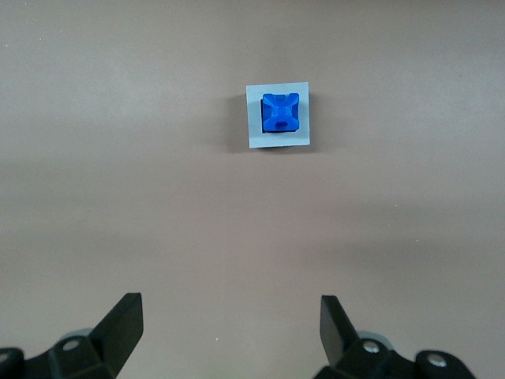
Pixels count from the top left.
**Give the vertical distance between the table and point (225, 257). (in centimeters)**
0.0

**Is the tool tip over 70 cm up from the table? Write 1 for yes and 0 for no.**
0

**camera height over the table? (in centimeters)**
54.1

